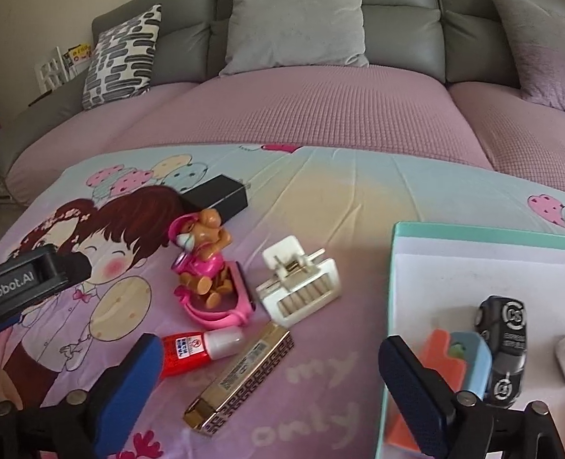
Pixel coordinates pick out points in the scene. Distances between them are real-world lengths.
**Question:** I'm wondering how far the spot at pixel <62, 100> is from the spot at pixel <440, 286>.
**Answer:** 158.6 centimeters

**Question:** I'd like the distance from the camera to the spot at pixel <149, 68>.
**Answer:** 89.0 centimeters

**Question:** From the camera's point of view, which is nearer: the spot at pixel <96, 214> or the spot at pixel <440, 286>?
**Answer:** the spot at pixel <440, 286>

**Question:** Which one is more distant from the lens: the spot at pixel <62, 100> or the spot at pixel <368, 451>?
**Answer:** the spot at pixel <62, 100>

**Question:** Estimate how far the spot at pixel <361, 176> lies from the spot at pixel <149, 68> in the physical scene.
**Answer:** 98.7 centimeters

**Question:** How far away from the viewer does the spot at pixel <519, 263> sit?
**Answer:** 17.9 centimeters

